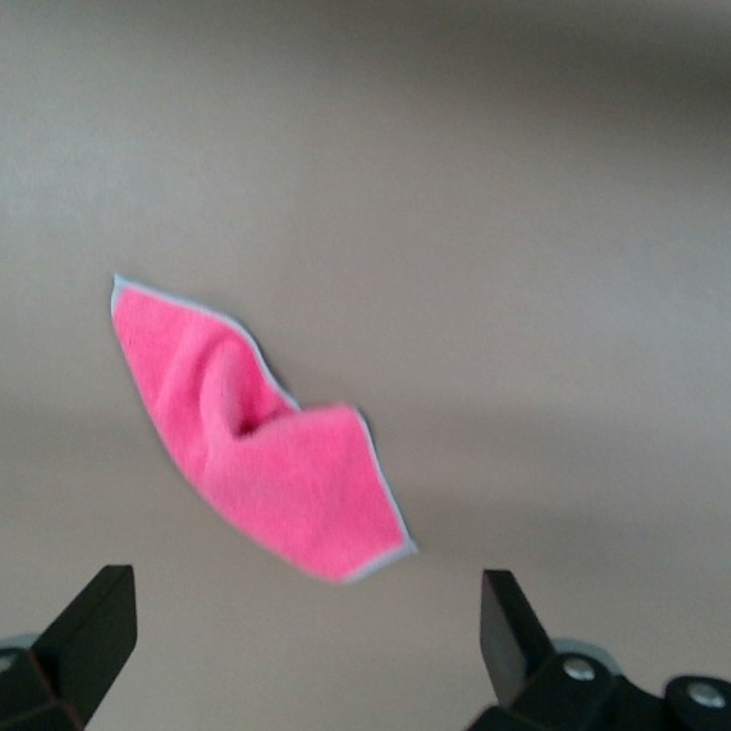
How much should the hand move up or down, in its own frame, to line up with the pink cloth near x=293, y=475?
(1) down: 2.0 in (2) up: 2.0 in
1
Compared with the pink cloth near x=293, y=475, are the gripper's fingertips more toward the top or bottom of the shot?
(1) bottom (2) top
1
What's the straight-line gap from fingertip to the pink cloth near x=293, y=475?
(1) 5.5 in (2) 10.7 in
2
